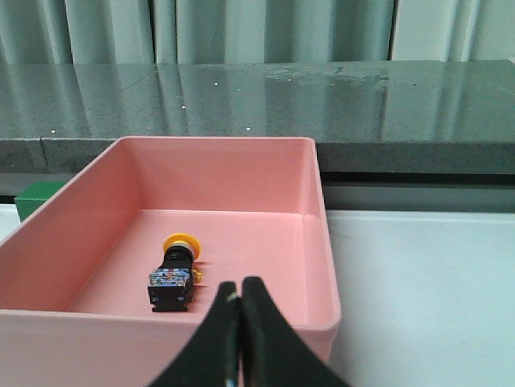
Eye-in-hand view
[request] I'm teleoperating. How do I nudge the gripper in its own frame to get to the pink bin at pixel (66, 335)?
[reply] 0.099 m left / 0.086 m down / 0.099 m forward.
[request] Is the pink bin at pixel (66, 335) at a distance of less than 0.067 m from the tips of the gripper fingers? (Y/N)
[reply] N.
